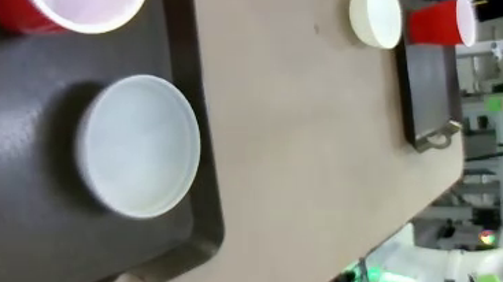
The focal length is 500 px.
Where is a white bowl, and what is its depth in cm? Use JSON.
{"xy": [376, 11], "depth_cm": 73.2}
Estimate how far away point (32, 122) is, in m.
0.346
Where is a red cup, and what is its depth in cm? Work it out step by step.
Position in the image: (446, 23)
Endpoints: (410, 19), (476, 19)
Size in the image = 476 - 410 = 66 px
Real size ≈ 12.9 cm
Depth = focal length × real size / size in the image = 500 × 12.9 / 66 = 97.7 cm
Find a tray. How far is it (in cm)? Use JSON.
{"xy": [19, 240], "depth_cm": 32.9}
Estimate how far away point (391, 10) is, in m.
0.776
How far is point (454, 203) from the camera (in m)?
2.680
